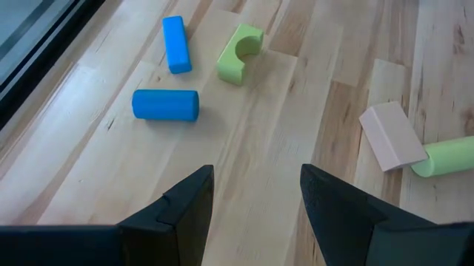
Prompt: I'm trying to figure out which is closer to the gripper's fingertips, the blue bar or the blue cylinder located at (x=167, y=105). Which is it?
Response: the blue cylinder

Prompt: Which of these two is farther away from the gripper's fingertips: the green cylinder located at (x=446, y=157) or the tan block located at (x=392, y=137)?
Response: the green cylinder

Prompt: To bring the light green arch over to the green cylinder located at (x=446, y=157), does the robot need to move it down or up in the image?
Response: down

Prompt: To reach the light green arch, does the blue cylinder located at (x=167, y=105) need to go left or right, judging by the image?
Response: right

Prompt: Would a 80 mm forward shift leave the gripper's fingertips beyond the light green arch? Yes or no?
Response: no

